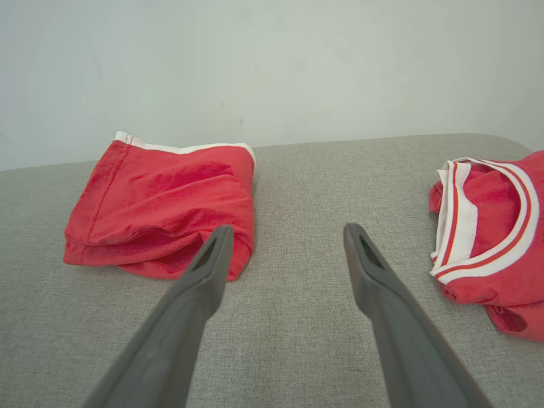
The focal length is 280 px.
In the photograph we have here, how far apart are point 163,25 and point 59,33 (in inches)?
8.13

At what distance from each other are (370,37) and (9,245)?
0.618 metres

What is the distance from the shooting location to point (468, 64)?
0.523m

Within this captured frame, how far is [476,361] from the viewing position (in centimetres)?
15.3

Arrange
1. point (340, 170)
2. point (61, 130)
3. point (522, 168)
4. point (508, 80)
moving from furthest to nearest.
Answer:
point (61, 130) > point (508, 80) > point (340, 170) > point (522, 168)

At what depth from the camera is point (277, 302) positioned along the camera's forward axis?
20.5 centimetres

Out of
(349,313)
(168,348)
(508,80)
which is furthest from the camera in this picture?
(508,80)

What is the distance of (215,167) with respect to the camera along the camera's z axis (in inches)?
11.22

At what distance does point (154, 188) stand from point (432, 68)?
0.558 meters

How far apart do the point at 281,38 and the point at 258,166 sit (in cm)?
30.1

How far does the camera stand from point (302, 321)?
191mm

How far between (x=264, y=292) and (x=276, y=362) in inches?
2.13

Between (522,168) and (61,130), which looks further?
(61,130)

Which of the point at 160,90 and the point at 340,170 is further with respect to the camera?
the point at 160,90

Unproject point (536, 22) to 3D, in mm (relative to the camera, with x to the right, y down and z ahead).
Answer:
(488, -338, 472)

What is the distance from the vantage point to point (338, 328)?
0.183 m

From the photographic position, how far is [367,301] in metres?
0.082

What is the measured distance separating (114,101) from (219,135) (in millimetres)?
225

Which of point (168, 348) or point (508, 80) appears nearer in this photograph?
point (168, 348)

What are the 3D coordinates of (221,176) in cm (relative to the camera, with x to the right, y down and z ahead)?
(-4.7, -2.6, 27.3)

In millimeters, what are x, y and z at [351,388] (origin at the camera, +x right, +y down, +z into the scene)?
(47, 111, 154)

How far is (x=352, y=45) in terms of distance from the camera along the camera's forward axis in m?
0.533

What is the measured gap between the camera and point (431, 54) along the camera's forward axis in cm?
52.2
